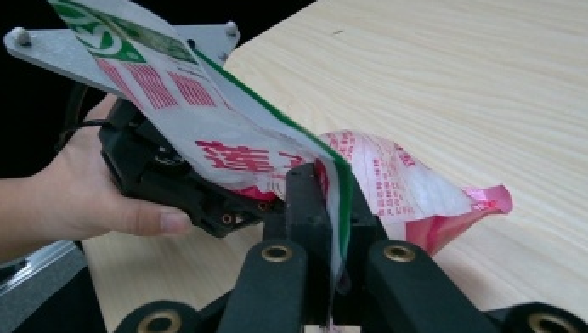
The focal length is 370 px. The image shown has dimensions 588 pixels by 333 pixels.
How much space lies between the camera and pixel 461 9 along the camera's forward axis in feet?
1.440

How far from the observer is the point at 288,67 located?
1.486 feet

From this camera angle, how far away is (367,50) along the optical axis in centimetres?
43.2

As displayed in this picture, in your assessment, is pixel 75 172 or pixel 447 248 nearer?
pixel 75 172

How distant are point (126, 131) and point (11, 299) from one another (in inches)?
55.69

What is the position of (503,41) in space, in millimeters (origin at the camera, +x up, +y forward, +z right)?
(126, 377, 211)

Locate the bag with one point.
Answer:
(400, 189)

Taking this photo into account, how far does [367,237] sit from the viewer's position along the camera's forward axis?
0.081 metres

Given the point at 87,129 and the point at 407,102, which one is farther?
the point at 407,102

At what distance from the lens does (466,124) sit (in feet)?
1.030

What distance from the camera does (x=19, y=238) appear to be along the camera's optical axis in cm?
24.0

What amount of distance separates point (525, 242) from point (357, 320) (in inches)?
7.92

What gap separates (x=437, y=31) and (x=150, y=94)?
0.387m

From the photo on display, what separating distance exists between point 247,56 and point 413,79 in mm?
230

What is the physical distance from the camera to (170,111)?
0.125 meters

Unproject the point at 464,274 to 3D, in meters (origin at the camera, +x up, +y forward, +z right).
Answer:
(-0.067, 0.229, 0.106)

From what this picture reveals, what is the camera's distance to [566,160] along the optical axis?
0.872ft

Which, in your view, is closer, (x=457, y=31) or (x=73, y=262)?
(x=457, y=31)
